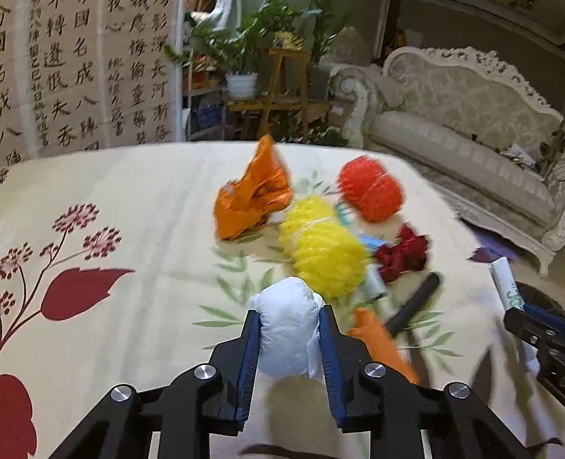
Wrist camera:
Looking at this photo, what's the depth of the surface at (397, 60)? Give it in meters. 1.873m.
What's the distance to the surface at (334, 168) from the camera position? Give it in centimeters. 37.2cm.
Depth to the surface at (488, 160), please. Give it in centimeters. 122.7cm.
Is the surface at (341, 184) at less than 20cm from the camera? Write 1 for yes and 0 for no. 0
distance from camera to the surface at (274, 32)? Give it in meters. 1.126m.
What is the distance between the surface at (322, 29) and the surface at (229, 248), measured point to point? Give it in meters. 1.393m.
